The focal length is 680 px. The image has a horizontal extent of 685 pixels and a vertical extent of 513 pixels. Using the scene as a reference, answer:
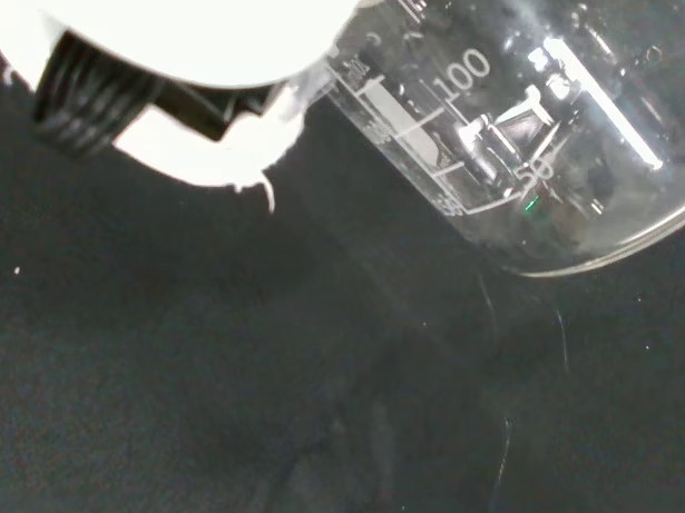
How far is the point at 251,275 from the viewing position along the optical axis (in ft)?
0.84

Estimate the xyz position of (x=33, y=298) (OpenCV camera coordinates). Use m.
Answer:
(-0.105, 0.015, 0.234)

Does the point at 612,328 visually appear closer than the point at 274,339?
No

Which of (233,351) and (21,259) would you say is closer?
(21,259)

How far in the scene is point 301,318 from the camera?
262 mm

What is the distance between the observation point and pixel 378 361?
0.27m

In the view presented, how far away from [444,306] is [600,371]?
8.1 cm

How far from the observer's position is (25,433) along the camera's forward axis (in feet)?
0.77

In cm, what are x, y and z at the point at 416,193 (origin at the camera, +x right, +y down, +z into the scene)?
(3.0, -2.6, 27.4)

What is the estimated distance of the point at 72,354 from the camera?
0.783 feet

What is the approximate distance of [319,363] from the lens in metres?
0.27

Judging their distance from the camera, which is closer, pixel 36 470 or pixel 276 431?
pixel 36 470

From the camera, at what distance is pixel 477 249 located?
0.28m

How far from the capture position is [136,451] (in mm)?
246

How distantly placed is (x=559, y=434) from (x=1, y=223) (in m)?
0.24

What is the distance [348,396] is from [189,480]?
66 mm
